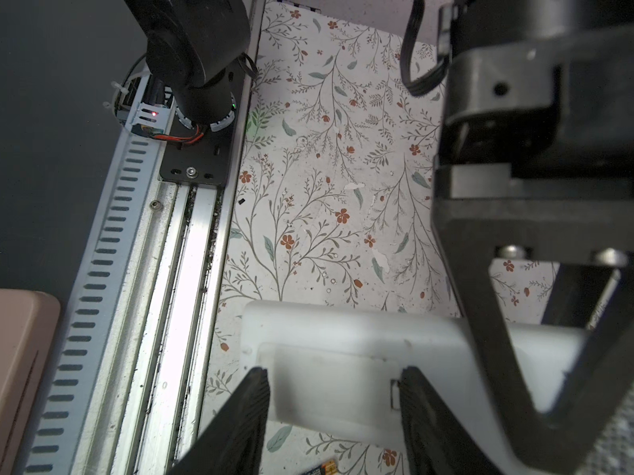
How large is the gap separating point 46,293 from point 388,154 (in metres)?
0.41

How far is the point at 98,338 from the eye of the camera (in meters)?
0.26

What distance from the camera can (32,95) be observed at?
0.32m

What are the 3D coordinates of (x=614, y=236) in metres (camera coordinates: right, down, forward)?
(0.072, 0.000, 0.060)

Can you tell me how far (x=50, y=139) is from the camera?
30.8cm

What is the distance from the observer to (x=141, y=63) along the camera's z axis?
0.36 metres

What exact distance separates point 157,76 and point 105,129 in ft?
0.39

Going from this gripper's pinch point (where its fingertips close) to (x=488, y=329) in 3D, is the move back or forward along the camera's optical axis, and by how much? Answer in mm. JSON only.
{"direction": "back", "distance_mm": 20}

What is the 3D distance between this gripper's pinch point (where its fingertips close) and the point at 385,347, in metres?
0.02

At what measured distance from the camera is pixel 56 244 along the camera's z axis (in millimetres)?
278

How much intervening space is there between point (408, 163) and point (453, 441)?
372mm

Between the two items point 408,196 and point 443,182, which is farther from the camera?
point 408,196

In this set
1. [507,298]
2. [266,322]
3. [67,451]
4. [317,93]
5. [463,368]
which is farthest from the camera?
[317,93]

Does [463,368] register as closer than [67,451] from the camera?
Yes

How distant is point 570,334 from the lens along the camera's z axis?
0.268ft

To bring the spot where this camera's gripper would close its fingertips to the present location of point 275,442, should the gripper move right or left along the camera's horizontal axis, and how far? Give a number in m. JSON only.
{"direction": "left", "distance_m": 0.043}

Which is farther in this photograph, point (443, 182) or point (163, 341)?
point (163, 341)

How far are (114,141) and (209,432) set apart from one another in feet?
1.17

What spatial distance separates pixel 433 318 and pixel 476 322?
22 millimetres

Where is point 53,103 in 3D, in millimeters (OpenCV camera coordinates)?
(-299, -143, 321)

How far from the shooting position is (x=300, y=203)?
0.34m

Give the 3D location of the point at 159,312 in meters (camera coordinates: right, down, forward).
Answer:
(-0.153, 0.069, 0.274)

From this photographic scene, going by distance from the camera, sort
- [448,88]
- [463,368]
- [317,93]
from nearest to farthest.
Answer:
[448,88] < [463,368] < [317,93]

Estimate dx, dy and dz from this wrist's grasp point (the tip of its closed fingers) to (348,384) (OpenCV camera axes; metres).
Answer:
(0.007, 0.005, 0.007)

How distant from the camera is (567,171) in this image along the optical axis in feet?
0.19

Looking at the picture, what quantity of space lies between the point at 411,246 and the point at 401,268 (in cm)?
3.4

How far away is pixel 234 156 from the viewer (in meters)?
0.34
